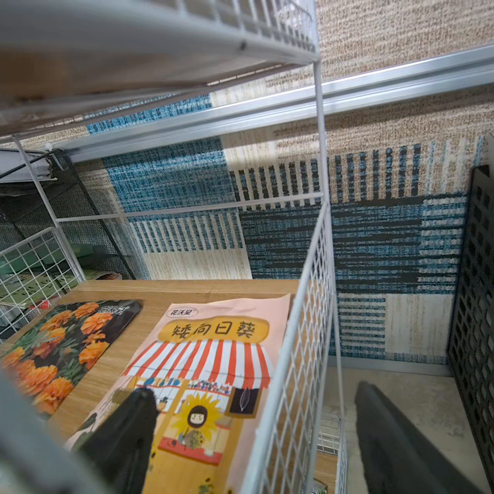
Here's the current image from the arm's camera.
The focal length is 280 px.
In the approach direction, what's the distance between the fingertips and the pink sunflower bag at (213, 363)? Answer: 6.5 cm
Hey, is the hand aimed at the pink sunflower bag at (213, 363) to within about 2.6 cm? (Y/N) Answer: N
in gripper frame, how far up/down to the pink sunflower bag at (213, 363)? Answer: down: 5.5 cm
